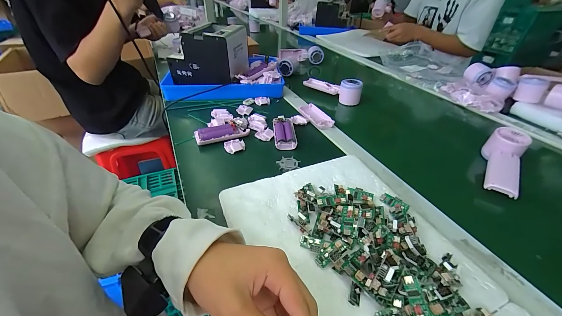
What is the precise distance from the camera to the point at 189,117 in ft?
1.870

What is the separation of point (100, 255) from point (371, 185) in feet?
1.197

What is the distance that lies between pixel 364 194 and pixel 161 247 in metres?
0.267

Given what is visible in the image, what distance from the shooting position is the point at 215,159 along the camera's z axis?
47.3 centimetres

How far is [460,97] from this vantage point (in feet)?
2.126

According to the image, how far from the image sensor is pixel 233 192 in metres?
0.364

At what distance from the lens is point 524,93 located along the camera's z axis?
1.995 ft

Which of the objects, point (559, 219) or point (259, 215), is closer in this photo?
point (259, 215)

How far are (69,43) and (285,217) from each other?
72.0 centimetres

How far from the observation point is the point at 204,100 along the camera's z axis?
619 mm

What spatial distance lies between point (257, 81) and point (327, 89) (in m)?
0.192

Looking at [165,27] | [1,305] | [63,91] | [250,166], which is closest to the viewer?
[1,305]

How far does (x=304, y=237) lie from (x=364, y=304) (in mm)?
92

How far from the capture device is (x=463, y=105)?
2.109 ft

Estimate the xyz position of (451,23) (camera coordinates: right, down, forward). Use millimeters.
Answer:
(713, -561, 1007)

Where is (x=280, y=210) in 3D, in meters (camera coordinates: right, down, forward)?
(0.000, 0.074, 0.340)

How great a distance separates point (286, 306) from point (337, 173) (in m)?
0.244

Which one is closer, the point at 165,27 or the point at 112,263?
the point at 112,263

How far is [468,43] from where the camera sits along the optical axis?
973 millimetres

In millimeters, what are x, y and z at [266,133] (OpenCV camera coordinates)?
(-31, -51, 501)

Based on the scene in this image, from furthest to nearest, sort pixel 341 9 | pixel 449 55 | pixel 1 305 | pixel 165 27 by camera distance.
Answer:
pixel 341 9 > pixel 449 55 > pixel 165 27 > pixel 1 305

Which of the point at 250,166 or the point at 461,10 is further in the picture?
the point at 461,10

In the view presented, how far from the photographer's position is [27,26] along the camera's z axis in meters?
0.631
